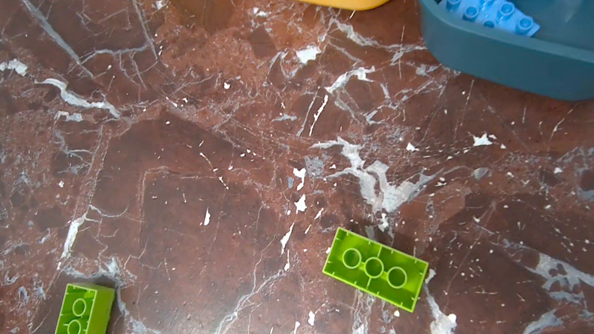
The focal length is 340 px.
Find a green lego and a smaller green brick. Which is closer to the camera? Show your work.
Green lego: at (86, 303), depth ≈ 27.6 cm
Smaller green brick: at (364, 263), depth ≈ 22.7 cm
Compare the depths: 22.7 < 27.6
Closer to the camera: smaller green brick
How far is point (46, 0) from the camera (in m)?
0.38
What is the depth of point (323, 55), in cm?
28.7
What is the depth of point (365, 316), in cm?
24.1
